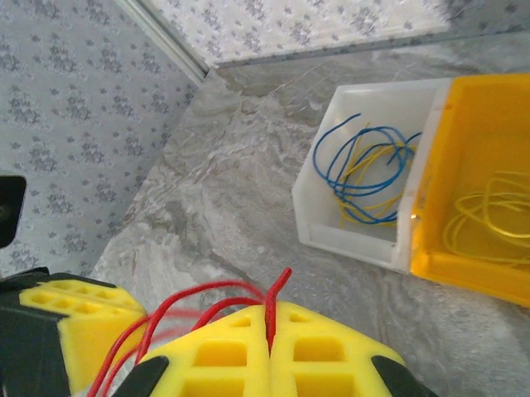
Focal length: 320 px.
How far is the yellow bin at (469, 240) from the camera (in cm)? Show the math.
True span ≈ 18.5 cm
Edge pixels: (470, 77), (470, 289)
Span in pixels = 289 - 77 = 212 px
Depth = focal length * true span / span in pixels = 320 * 18.5 / 212 = 27.9 cm
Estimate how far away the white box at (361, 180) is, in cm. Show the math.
True span ≈ 18.4 cm
Edge pixels: (345, 254), (383, 83)
Span in pixels = sqrt((383 - 345)^2 + (254 - 83)^2) = 175 px
Depth = focal length * true span / span in pixels = 320 * 18.4 / 175 = 33.6 cm
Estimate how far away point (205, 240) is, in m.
0.493
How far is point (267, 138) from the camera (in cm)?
52.3
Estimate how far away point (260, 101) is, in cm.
57.8
